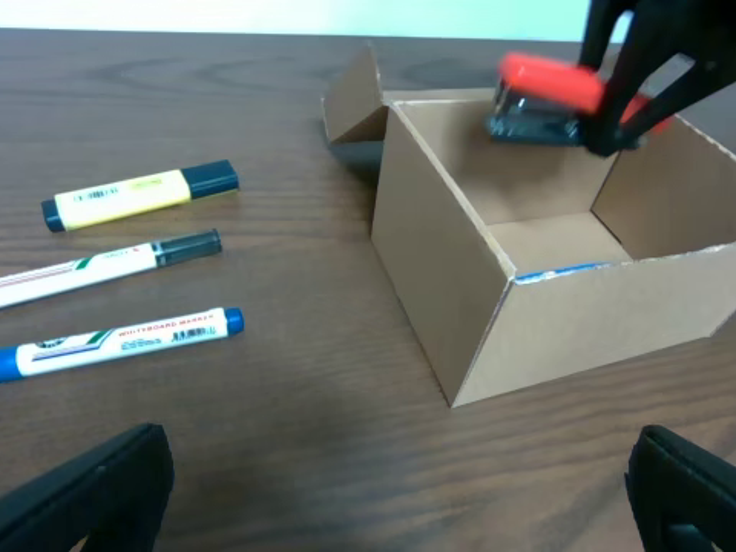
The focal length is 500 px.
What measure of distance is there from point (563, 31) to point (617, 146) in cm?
50.1

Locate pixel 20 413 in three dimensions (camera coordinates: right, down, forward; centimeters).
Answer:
(-15.6, 6.2, 23.1)

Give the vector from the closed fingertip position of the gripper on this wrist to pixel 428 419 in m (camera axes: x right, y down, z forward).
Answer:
(0.026, 0.038, 0.154)

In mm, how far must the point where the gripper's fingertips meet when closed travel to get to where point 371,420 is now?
156

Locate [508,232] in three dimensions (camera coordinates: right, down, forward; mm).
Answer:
(104, -32, 362)

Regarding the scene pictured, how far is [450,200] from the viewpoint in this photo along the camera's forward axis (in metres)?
0.217

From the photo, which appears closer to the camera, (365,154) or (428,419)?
(428,419)

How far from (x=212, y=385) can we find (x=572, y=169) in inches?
10.96

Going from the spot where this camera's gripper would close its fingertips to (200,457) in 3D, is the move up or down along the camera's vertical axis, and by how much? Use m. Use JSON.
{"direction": "down", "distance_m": 0.047}

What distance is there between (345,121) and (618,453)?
0.861 ft

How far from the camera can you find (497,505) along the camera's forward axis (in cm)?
22.3

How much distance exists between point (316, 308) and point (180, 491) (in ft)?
0.384

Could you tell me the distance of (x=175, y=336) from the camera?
0.254m

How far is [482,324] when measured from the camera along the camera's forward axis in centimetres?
20.7

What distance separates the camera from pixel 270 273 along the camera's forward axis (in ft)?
1.005

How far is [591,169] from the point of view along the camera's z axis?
0.357 m

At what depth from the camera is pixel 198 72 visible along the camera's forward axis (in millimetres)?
473

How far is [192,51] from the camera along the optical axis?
0.502 m

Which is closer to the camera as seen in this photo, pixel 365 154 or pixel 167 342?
pixel 167 342

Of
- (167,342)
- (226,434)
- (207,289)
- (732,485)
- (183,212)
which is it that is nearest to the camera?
(732,485)

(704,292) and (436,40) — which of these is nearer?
(704,292)

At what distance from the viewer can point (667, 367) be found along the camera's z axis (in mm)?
288

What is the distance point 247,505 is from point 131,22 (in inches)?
19.88

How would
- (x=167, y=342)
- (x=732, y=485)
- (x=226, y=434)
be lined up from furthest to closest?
(x=167, y=342) > (x=226, y=434) > (x=732, y=485)

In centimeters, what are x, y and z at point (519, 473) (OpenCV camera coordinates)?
(7.3, 9.5, 23.4)

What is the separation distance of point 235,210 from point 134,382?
13.8cm

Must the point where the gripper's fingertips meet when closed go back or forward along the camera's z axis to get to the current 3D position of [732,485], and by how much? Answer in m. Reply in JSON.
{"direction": "back", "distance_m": 0.029}
